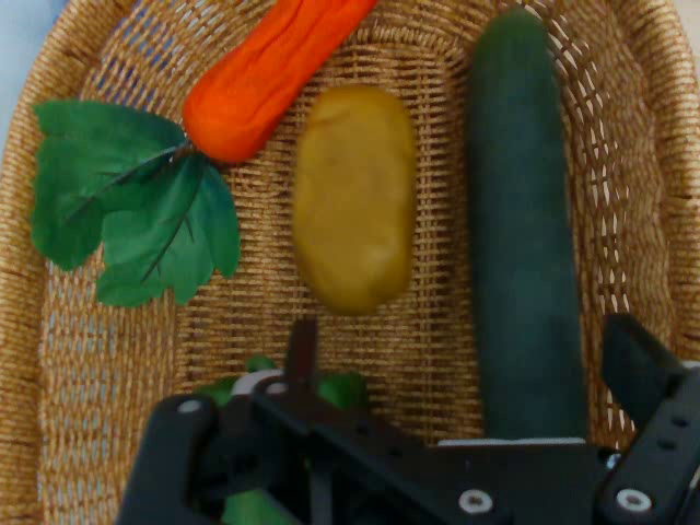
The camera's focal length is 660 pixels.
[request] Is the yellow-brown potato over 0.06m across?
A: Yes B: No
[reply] B
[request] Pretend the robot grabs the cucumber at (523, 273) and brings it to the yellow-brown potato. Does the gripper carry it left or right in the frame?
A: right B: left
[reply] B
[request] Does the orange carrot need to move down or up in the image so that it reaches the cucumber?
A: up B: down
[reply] B
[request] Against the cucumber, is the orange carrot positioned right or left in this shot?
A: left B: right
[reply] A
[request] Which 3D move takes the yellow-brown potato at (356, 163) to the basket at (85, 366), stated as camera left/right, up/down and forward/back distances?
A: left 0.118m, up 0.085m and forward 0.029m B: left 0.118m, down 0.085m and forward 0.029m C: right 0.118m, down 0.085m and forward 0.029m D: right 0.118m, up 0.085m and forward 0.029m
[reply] B
